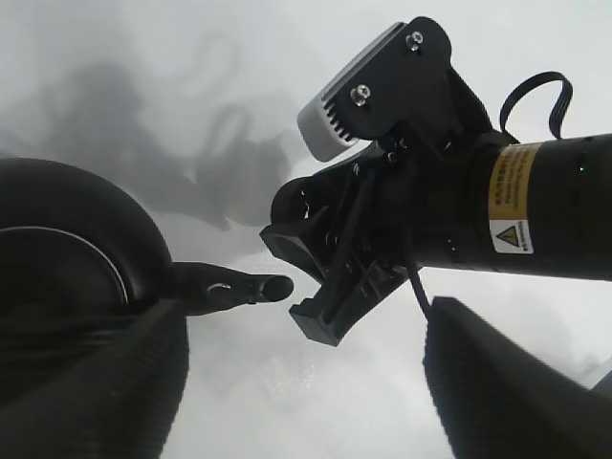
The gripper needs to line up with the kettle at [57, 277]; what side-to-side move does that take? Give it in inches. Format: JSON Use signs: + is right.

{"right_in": -3.9}

